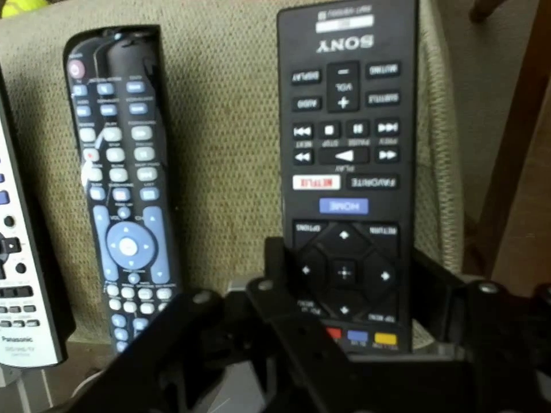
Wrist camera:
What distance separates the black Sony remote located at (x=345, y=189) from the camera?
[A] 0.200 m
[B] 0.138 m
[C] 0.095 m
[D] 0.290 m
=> [B]
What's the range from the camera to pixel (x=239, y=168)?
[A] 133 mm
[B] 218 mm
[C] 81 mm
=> [B]
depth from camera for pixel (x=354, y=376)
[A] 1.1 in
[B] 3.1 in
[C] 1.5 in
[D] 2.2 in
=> [B]
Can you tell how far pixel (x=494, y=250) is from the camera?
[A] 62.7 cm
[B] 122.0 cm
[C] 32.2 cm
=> [C]
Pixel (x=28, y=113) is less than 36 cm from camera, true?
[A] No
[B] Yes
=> [B]
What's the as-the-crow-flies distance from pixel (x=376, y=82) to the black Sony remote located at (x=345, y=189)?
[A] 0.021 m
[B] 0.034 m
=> [B]
